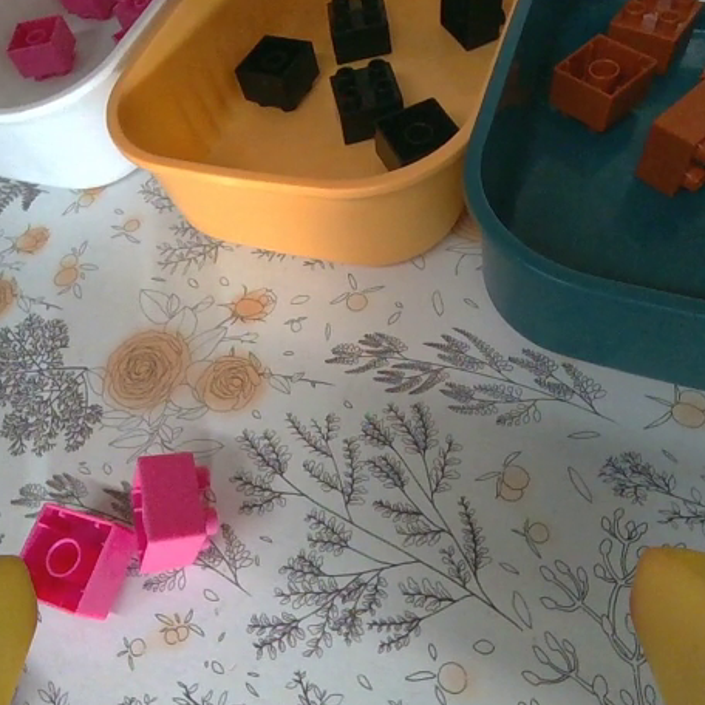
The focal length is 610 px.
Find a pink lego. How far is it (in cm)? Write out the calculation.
Pixel: (76, 554)
Opposite edges: (25, 544), (124, 579)
Apparent size = √((124 - 25)² + (579 - 544)²) = 105 px
Physical size ≈ 3.7 cm
Depth = focal length × physical size / apparent size = 610 × 3.7 / 105 = 21.5 cm
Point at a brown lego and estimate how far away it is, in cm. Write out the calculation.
Pixel: (602, 82)
Opposite edges: (559, 62), (638, 101)
Apparent size = √((638 - 559)² + (101 - 62)²) = 88 px
Physical size ≈ 4.0 cm
Depth = focal length × physical size / apparent size = 610 × 4.0 / 88 = 27.7 cm
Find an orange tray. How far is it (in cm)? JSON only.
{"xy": [262, 177], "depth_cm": 22.0}
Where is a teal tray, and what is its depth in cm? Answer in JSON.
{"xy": [650, 275], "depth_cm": 24.0}
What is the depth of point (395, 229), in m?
0.238
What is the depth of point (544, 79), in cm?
29.1
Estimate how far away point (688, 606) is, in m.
0.081
